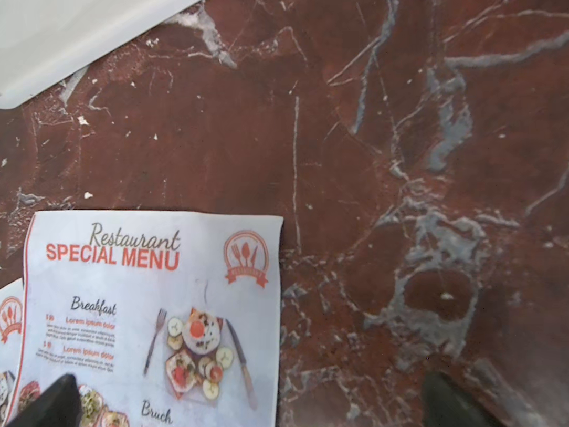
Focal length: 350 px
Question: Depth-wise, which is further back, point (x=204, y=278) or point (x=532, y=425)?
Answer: Point (x=204, y=278).

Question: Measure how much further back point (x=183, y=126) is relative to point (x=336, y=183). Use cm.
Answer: 2.4 centimeters.

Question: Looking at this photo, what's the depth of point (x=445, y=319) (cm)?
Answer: 12.6 centimeters.

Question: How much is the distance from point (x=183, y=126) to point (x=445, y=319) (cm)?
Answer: 13.1 centimeters.

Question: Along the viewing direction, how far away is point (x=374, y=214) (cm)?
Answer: 13.6 centimeters.

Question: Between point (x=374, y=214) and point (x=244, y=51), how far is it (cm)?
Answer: 9.0 centimeters.

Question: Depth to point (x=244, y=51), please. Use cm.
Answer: 16.0 centimeters.

